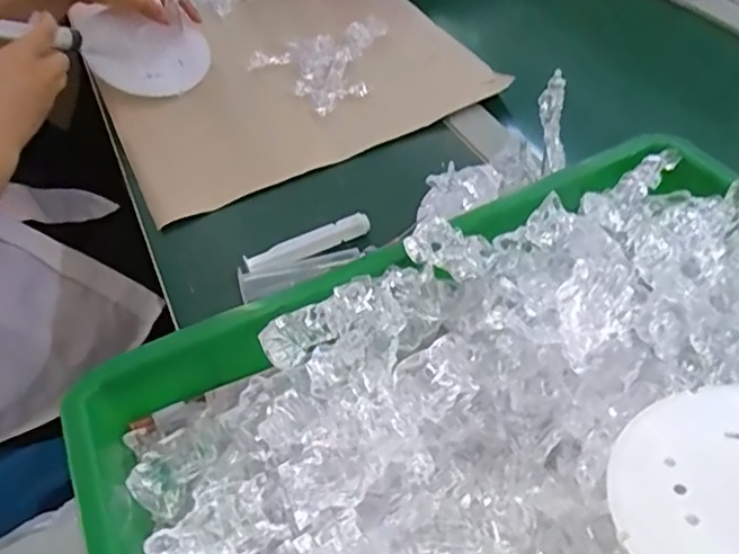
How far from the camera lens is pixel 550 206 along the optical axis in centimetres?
36.9

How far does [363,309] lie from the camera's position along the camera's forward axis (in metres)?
0.357

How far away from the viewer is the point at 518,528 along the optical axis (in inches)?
12.81

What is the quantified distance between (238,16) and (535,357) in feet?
1.926

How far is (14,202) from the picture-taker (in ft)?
2.312

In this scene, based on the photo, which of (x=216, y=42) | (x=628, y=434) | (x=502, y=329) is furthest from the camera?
(x=216, y=42)

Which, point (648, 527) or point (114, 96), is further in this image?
point (114, 96)

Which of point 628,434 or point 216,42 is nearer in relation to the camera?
point 628,434

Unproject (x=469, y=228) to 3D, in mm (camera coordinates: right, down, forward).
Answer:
(61, -30, 396)

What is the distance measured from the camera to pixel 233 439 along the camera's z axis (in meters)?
0.347

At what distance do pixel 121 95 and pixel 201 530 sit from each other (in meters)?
0.521

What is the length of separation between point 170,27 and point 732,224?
58.2 cm

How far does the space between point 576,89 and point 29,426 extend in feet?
2.718

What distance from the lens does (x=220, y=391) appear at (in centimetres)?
38.3

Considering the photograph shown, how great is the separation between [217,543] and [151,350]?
4.50 inches

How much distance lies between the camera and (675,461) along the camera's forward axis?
0.302m

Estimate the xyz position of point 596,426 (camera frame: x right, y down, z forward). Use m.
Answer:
(0.118, 0.078, 0.339)

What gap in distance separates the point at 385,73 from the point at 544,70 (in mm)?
403

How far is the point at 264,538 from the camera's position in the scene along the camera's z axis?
301mm

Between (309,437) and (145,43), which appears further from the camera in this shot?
(145,43)

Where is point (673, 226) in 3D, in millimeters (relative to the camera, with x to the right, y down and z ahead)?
(174, -29, 374)

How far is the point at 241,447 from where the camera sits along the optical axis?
34.3 cm

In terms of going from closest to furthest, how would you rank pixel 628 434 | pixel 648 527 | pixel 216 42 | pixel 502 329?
1. pixel 648 527
2. pixel 628 434
3. pixel 502 329
4. pixel 216 42
